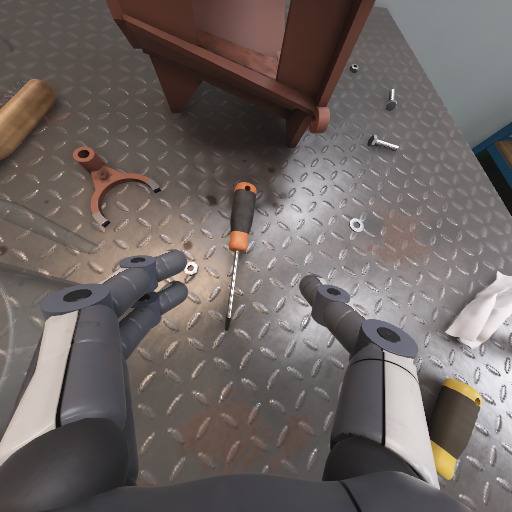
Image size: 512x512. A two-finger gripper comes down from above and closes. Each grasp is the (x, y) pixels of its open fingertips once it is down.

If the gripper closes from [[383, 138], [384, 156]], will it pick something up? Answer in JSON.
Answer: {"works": true}

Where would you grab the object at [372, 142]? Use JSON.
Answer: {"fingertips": [[379, 135], [383, 157]]}

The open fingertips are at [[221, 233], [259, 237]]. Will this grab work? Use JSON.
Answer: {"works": true}

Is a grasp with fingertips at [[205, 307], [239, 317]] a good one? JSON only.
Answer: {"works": false, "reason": "off_balance"}

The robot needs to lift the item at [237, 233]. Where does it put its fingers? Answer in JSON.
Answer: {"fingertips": [[221, 252], [253, 256]]}

